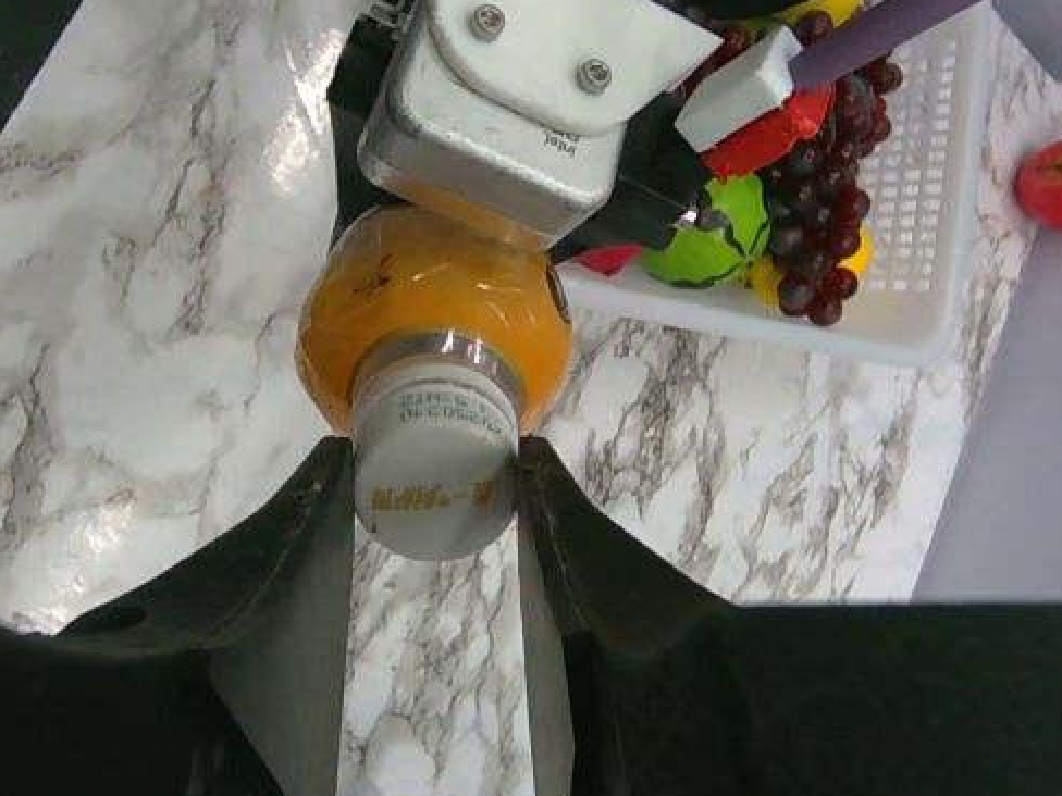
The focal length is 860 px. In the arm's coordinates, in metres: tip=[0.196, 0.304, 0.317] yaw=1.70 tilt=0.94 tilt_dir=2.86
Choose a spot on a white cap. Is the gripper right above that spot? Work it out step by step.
White cap: at (436, 433)
Spot straight below the gripper: (438, 458)
Error right in the picture ≈ -0.005 m
Error up in the picture ≈ 0.006 m
Picture right, in the arm's axes = (cos(yaw), sin(yaw)) = (cos(1.70), sin(1.70)) = (-0.129, 0.992)
Picture up, in the arm's axes = (-sin(yaw), cos(yaw)) = (-0.992, -0.129)
Move = error right × picture right + error up × picture up = -0.005 × (-0.129, 0.992) + 0.006 × (-0.992, -0.129) = (-0.005, -0.006) m
Target = tip + move = (0.196, 0.304) + (-0.005, -0.006) = (0.191, 0.298) m
Distance to move = √((-0.005)² + (-0.006)²) = 0.008 m
Lined up (within 0.02 m)? 0.008 < 0.02, so yes
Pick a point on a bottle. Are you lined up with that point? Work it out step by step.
Bottle: at (436, 336)
Spot straight below the gripper: (438, 458)
Error right in the picture ≈ 0.004 m
Error up in the picture ≈ 0.021 m
Picture right, in the arm's axes = (cos(yaw), sin(yaw)) = (cos(1.70), sin(1.70)) = (-0.129, 0.992)
Picture up, in the arm's axes = (-sin(yaw), cos(yaw)) = (-0.992, -0.129)
Move = error right × picture right + error up × picture up = 0.004 × (-0.129, 0.992) + 0.021 × (-0.992, -0.129) = (-0.021, 0.001) m
Target = tip + move = (0.196, 0.304) + (-0.021, 0.001) = (0.175, 0.305) m
Distance to move = √((-0.021)² + 0.001²) = 0.021 m
Lined up (within 0.02 m)? 0.021 ≥ 0.02, so no
